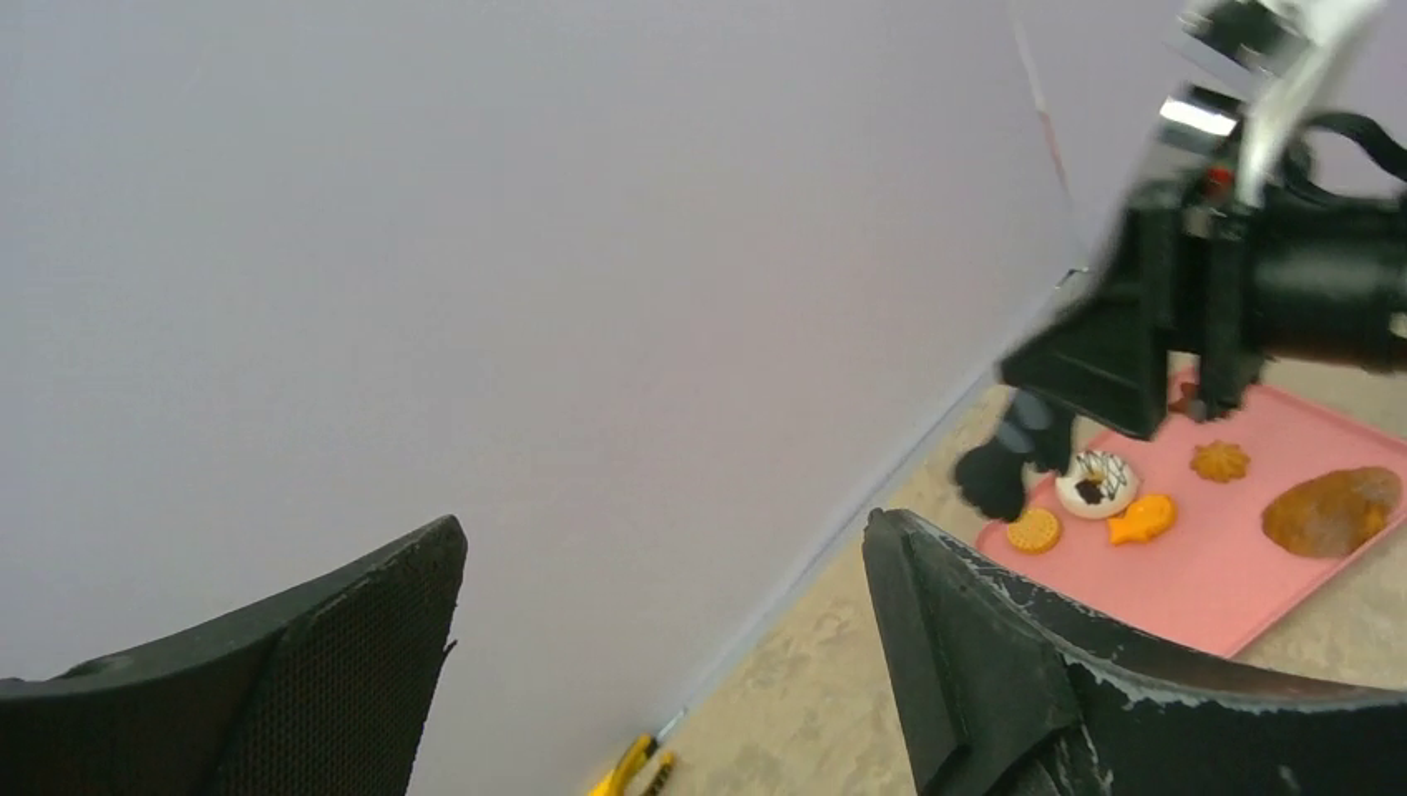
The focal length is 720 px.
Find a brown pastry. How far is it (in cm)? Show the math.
Pixel: (1331, 513)
Edges: (1320, 476), (1350, 553)
Size in pixels = √((1350 - 1320)² + (553 - 476)²) = 83 px
Real size ≈ 6.3 cm
Depth = focal length × real size / size in pixels = 720 × 6.3 / 83 = 54.7 cm
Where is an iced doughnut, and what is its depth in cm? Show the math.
Pixel: (1097, 490)
Edges: (1075, 515), (1120, 457)
Size in pixels = √((1120 - 1075)² + (515 - 457)²) = 73 px
Real size ≈ 6.8 cm
Depth = focal length × real size / size in pixels = 720 × 6.8 / 73 = 67.1 cm
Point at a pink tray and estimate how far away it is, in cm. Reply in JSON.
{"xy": [1198, 587], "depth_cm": 57.5}
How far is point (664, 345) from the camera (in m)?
0.655
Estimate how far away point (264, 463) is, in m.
0.515
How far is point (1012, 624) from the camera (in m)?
0.086
